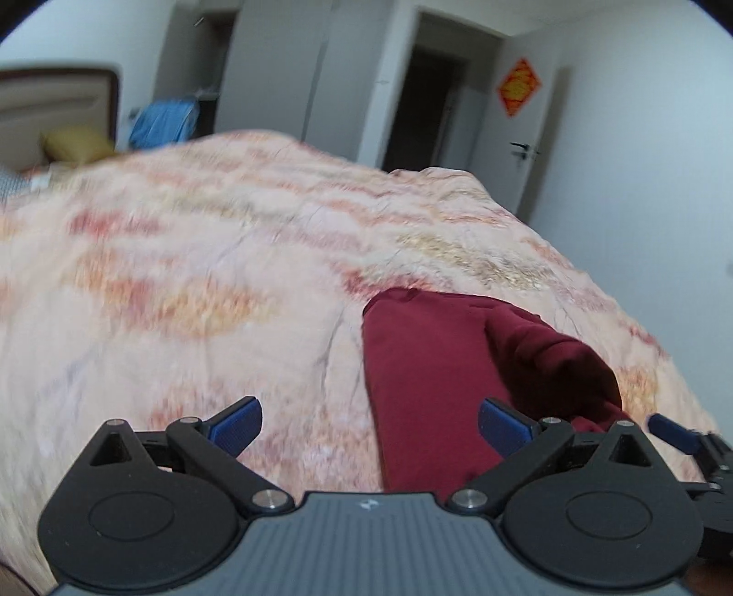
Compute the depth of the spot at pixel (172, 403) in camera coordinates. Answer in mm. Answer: 212 millimetres.
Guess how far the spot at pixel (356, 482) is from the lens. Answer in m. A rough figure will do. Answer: 0.21 metres.
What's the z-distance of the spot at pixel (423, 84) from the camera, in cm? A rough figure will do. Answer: 353 centimetres.
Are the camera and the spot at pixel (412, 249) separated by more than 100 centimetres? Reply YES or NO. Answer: NO.
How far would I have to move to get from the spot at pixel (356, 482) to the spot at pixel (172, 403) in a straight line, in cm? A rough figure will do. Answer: 14 centimetres.
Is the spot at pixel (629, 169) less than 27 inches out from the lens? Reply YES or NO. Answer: NO.
